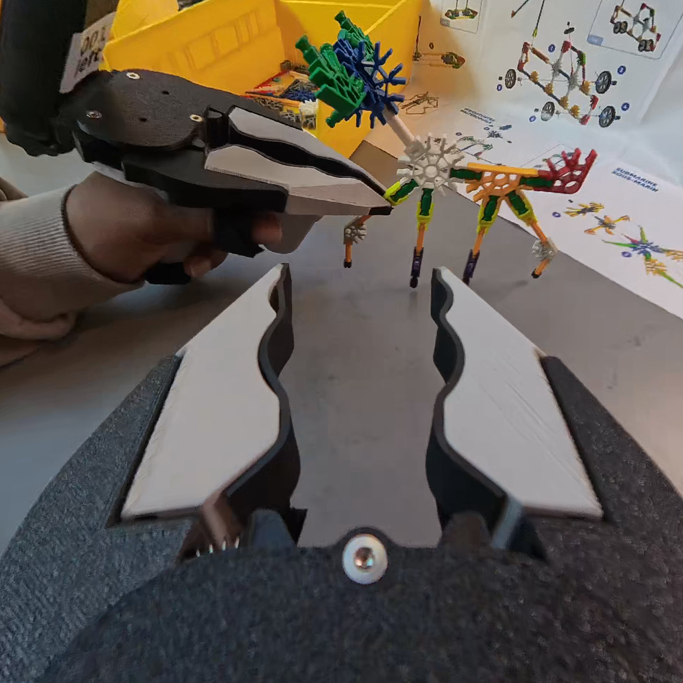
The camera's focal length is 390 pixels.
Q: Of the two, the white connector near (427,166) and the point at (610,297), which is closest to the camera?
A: The white connector near (427,166) is closest.
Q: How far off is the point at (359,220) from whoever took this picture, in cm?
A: Maybe 23.5 centimetres.
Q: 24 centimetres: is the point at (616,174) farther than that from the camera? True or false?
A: true
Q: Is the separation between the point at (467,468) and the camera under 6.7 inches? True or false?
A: true
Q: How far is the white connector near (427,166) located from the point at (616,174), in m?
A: Roughly 0.249 metres.
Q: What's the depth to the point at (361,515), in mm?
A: Approximately 192 millimetres.
